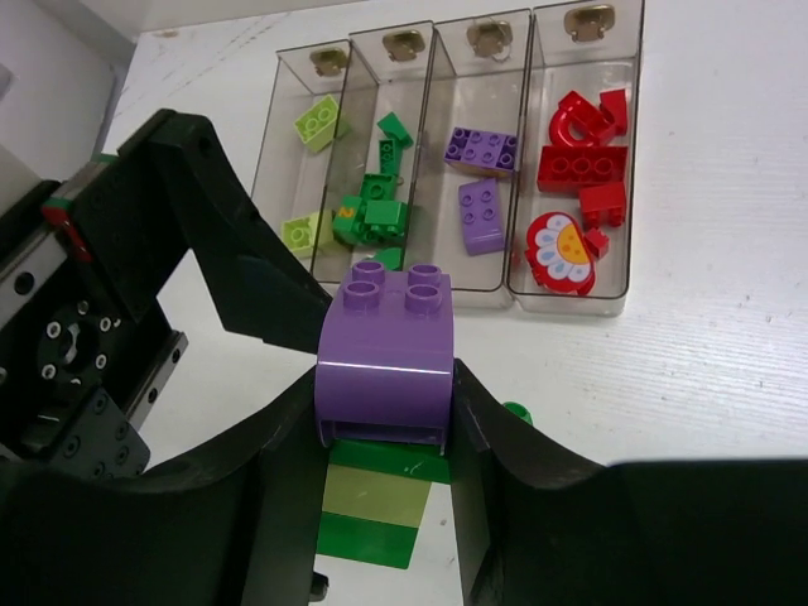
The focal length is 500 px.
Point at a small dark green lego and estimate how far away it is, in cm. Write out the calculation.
Pixel: (392, 125)
Edges: (384, 116), (406, 147)
Span in the image = sqrt((406 - 384)^2 + (147 - 116)^2) = 38 px
Physical span ≈ 3.6 cm
Depth = focal length * physical span / span in the image = 500 * 3.6 / 38 = 47.4 cm
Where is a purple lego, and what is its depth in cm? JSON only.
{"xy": [385, 356], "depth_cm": 11.7}
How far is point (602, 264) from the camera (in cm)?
38.1
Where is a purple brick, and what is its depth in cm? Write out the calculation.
Pixel: (477, 198)
Edges: (476, 182), (485, 253)
Span in the image = sqrt((485 - 476)^2 + (253 - 182)^2) = 72 px
Physical span ≈ 5.8 cm
Depth = focal length * physical span / span in the image = 500 * 5.8 / 72 = 40.3 cm
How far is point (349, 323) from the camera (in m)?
0.124
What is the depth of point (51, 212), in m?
0.138
